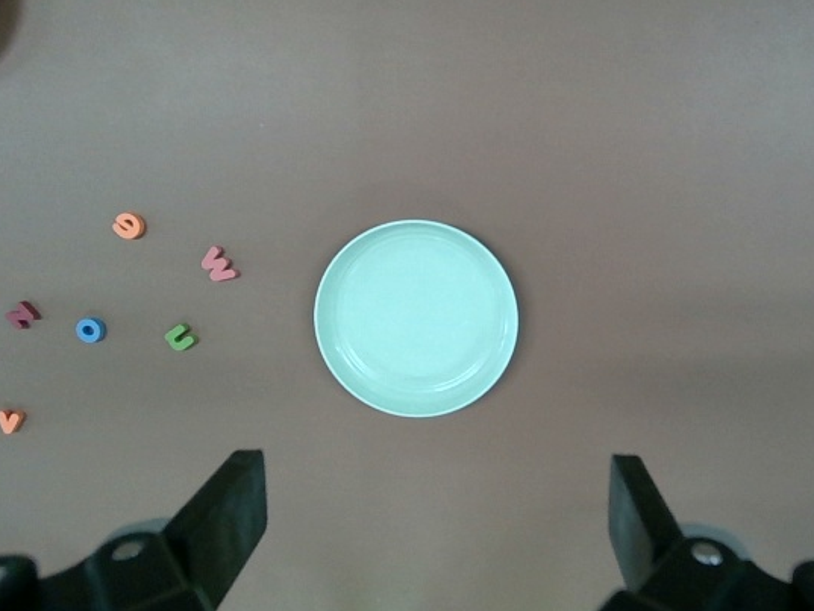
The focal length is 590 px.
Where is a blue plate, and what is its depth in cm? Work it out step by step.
Location: (414, 319)
Edges: (314, 318), (517, 318)
Apparent size = 517 - 314 = 203 px
True size: about 19.8 cm
Depth = focal length * true size / apparent size = 590 * 19.8 / 203 = 57.5 cm
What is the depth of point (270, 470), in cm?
62.6
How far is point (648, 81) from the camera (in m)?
0.55
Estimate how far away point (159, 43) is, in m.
0.55
